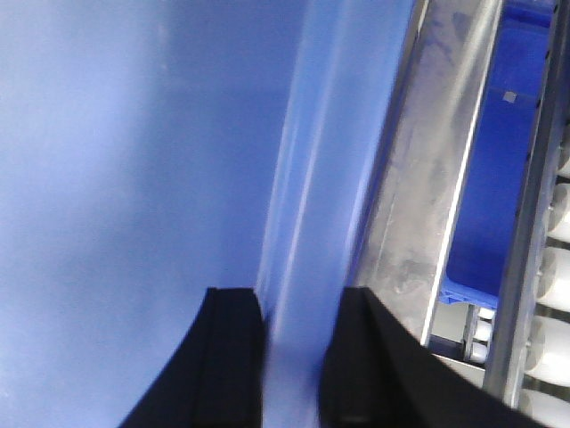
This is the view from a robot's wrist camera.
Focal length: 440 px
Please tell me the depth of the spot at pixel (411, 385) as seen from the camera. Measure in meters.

Depth: 0.071 meters.

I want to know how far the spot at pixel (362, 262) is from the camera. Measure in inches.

About 7.5 inches.

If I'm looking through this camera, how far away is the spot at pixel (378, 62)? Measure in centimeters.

The camera is 9.6 centimeters from the spot at pixel (378, 62).

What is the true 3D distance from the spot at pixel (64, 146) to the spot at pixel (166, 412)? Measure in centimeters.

~13.3 centimeters

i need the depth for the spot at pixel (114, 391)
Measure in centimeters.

16.9 centimeters.

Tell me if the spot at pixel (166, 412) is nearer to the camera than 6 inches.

Yes.

